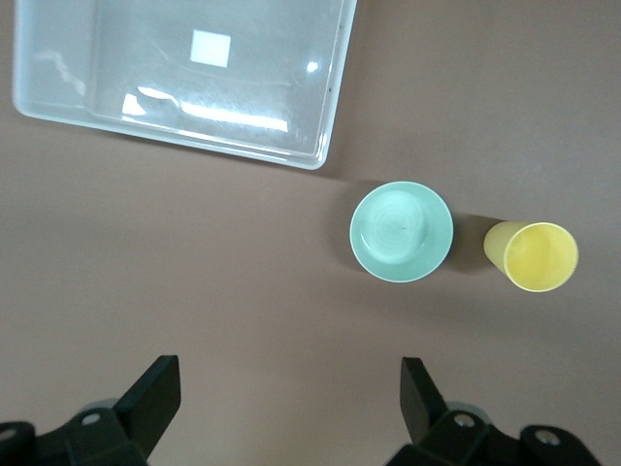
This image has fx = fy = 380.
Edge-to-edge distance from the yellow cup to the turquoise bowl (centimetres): 4.6
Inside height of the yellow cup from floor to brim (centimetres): 7.0
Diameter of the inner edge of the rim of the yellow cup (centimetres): 7.1
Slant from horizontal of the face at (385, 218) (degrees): 1
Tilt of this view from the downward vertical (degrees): 10
